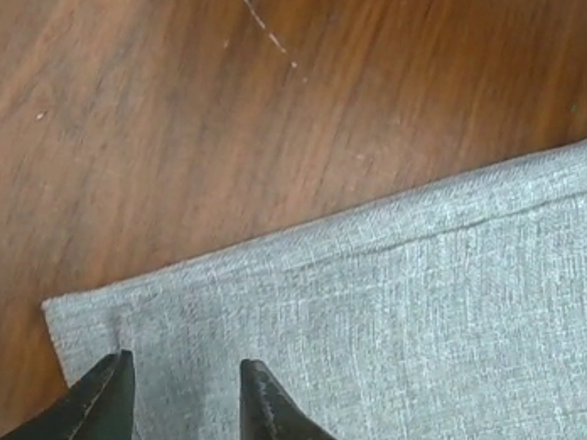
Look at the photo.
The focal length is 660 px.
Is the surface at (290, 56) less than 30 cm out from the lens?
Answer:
yes
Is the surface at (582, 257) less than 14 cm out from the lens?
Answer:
no
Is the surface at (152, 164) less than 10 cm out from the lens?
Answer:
no
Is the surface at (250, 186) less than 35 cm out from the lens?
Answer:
yes
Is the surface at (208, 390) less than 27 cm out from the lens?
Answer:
yes
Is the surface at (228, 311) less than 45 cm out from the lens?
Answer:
yes
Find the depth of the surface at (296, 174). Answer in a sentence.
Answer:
The camera sees the surface at (296, 174) at a depth of 19.0 cm.
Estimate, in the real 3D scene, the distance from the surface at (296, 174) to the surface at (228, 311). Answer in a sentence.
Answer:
Between the surface at (296, 174) and the surface at (228, 311), the distance is 4.3 cm.
